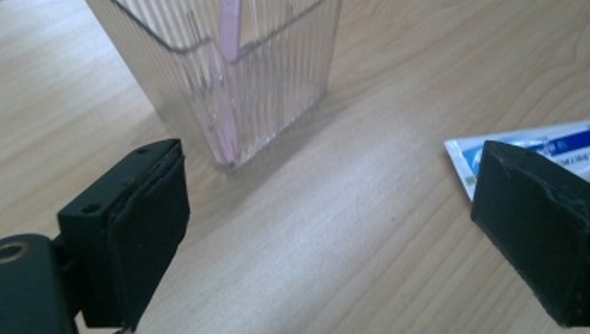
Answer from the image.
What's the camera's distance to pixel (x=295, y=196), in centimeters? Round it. 23 centimeters
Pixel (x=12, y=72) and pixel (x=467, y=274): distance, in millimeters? 345 millimeters
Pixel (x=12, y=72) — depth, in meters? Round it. 0.28 meters
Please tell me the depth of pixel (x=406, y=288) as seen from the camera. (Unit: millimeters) 200 millimeters
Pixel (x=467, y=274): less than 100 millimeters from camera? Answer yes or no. no
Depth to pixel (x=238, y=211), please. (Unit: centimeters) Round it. 22 centimeters
